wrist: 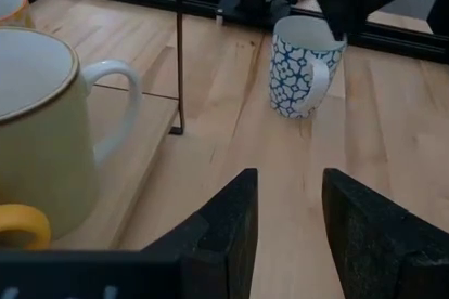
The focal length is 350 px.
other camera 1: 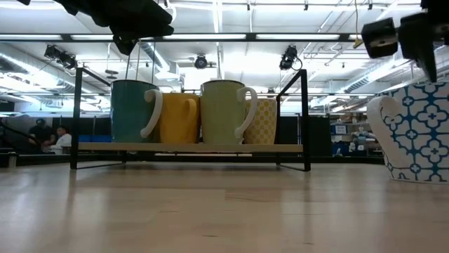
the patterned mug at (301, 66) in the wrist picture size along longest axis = 5.0 in
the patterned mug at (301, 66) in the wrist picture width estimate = 3.0 in
